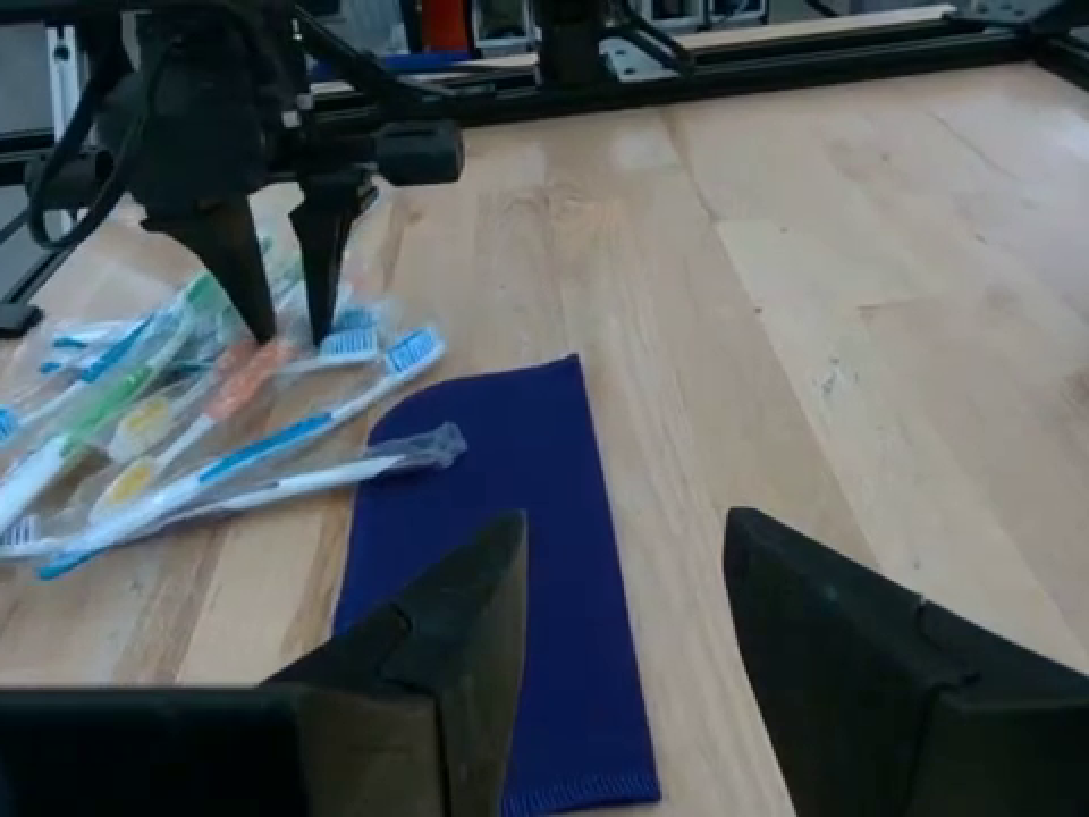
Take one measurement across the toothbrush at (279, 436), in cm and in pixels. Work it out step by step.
Physical span ≈ 18.7 cm
Edges: (46, 578), (440, 339)
Apparent span = √((440 - 46)² + (578 - 339)²) = 461 px
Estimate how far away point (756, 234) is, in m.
0.415
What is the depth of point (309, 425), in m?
0.312
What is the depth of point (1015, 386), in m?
0.301
